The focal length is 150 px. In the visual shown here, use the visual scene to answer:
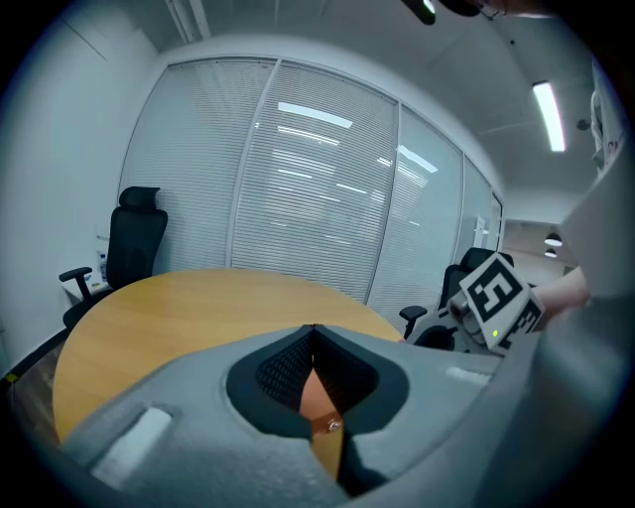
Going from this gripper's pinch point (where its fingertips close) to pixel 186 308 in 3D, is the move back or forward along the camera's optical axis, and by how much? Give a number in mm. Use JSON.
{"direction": "forward", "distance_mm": 259}

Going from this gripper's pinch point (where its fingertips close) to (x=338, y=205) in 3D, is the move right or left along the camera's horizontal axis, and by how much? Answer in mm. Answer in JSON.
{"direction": "right", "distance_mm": 159}

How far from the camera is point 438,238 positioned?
4.305 feet

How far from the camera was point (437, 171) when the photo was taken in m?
1.19

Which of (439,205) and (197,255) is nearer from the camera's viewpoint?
(197,255)

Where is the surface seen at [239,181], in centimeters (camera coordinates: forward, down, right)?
(86.8, -46.1, -49.6)

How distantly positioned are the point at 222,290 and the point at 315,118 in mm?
1248

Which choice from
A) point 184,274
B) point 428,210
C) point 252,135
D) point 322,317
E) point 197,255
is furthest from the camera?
point 428,210

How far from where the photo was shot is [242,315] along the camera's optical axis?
16.91 inches

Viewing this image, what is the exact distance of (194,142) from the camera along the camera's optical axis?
747 millimetres

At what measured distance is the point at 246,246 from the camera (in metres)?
0.96

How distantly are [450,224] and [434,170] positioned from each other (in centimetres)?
63.6

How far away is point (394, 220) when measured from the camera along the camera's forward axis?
115.3 centimetres

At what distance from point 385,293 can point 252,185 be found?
1374mm

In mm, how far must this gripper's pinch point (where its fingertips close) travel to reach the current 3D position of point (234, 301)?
511

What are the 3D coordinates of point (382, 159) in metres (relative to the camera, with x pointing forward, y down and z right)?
(1.048, -0.751, 0.544)

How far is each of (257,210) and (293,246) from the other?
1.113 feet

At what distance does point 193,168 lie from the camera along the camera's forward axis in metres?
0.79

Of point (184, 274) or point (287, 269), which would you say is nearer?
point (184, 274)

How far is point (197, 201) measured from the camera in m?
0.84

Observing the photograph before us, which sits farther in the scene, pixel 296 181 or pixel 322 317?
pixel 296 181

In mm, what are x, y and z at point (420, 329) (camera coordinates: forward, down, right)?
(179, 116, 154)

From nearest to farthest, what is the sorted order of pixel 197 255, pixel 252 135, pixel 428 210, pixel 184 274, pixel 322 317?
pixel 322 317 < pixel 184 274 < pixel 252 135 < pixel 197 255 < pixel 428 210

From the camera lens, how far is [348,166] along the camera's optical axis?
100.5cm

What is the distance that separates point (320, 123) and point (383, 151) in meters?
0.55

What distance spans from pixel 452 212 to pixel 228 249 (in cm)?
222.0

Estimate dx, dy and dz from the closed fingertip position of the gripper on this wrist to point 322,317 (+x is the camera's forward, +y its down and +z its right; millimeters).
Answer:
(402, 187, 19)
